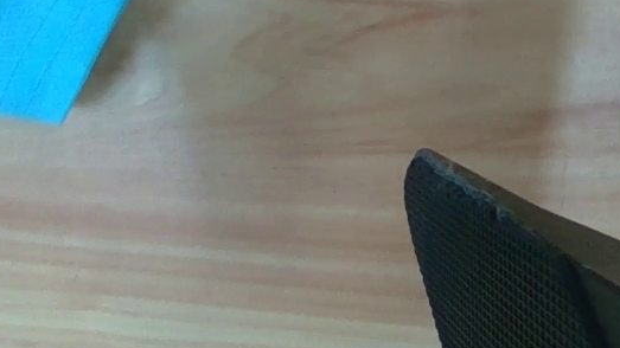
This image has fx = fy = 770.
Report the depth value at point (76, 339). In mm, please. Digits only.

228

Need to know if point (163, 229) is further from the camera than point (563, 256). Write 1 for yes and 0 for no.

1

How much farther than point (452, 192) is point (300, 313) from the camera (mm)? Digits only.

84

Work out how far point (398, 319) is from the camera's viewpoint. In mm, please. Digits only.

211

Point (307, 284): less than 100 mm from camera? Write 1 for yes and 0 for no.

0

Judging from the image, how far is point (300, 313) from point (398, 319) (mm)? Digits only.

26

